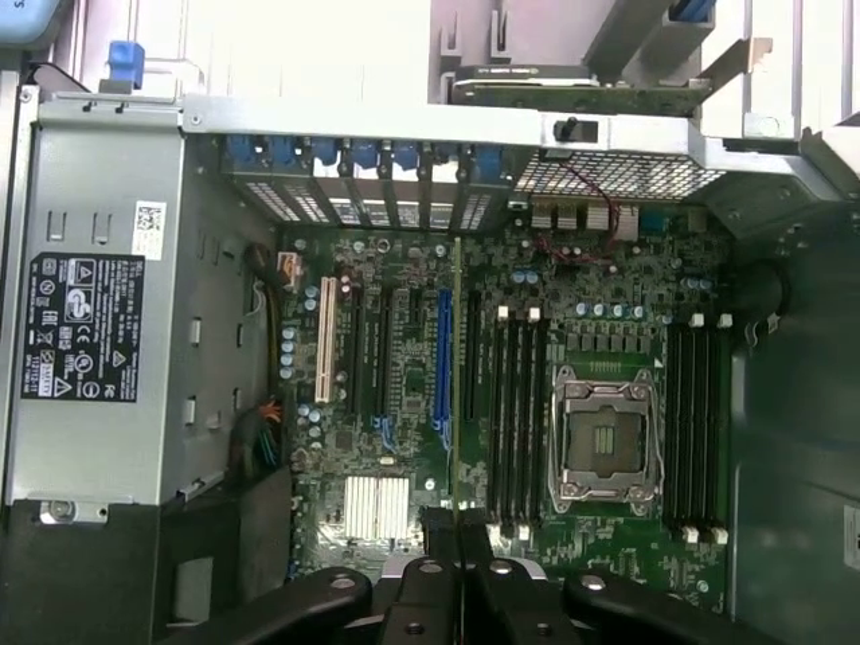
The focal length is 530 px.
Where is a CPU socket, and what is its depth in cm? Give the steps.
Location: (605, 433)
Endpoints: (604, 500), (608, 382)
Size in pixels = sqrt((608 - 604)^2 + (500 - 382)^2) = 118 px
True size ≈ 8.2 cm
Distance from the camera = focal length * true size / size in pixels = 530 * 8.2 / 118 = 36.8 cm
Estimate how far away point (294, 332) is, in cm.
36.9
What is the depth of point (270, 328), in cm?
36.8
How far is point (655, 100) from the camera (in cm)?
33.1
